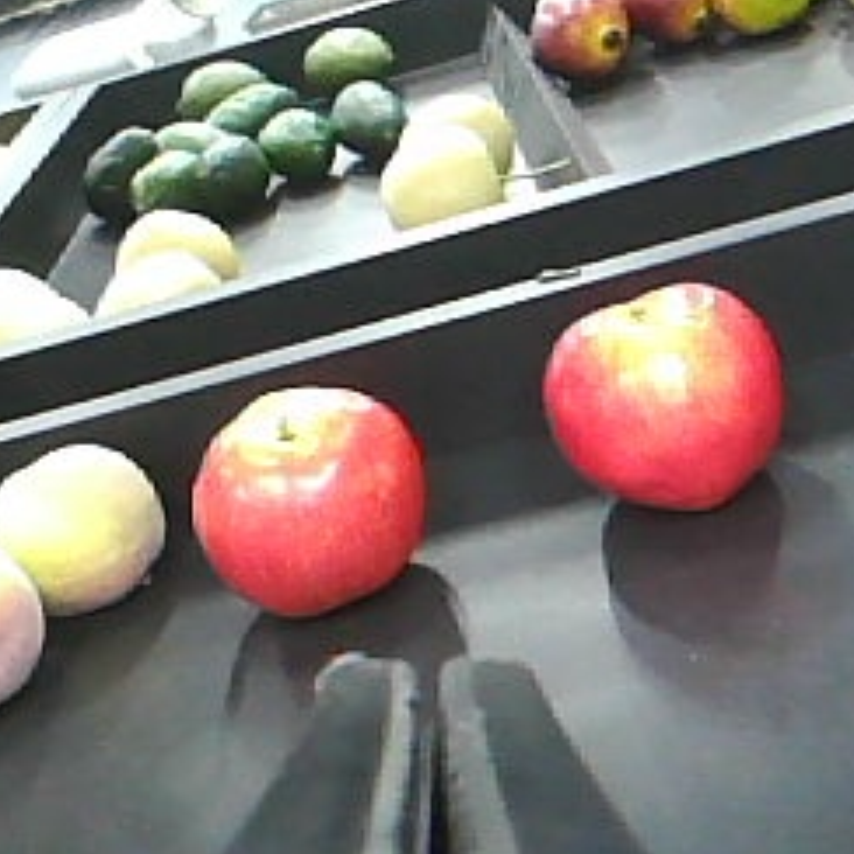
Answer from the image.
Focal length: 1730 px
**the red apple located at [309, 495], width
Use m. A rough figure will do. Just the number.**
0.10

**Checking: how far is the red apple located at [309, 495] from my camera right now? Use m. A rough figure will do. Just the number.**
0.69

